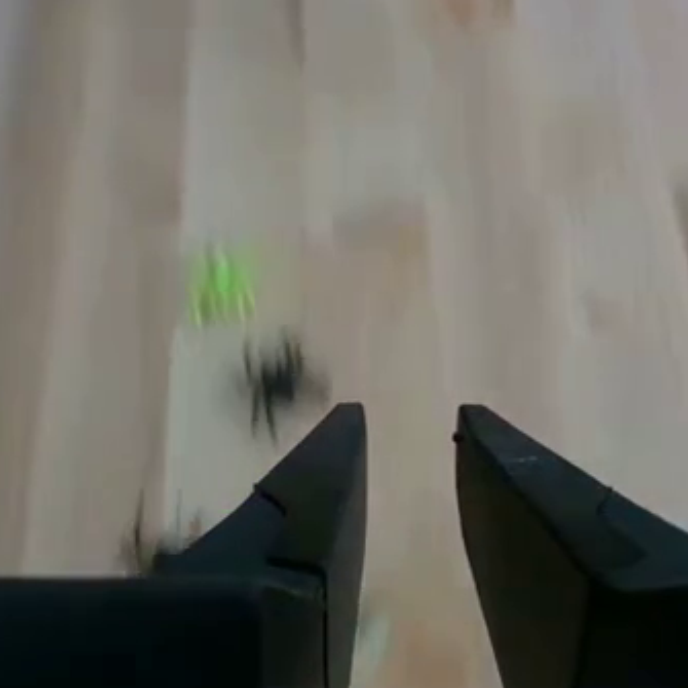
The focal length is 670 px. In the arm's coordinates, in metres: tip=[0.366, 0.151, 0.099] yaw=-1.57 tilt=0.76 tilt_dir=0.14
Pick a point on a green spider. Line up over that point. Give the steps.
Green spider: at (222, 298)
Where the gripper would land: (436, 519)
Gap right in the image ≈ -0.072 m
Gap up in the image ≈ 0.074 m
Image right, in the arm's axes = (cos(yaw), sin(yaw)) = (cos(-1.57), sin(-1.57)) = (0.001, -1.000)
Image up, in the arm's axes = (-sin(yaw), cos(yaw)) = (1.000, 0.001)
Move = gap right * image right + gap up * image up = -0.072 * (0.001, -1.000) + 0.074 * (1.000, 0.001) = (0.074, 0.072) m
Target = tip + move = (0.366, 0.151) + (0.074, 0.072) = (0.440, 0.223) m
Length of the move = sqrt(0.074^2 + 0.072^2) = 0.103 m
Already lined up (within 0.02 m)? 0.103 >= 0.02, so no
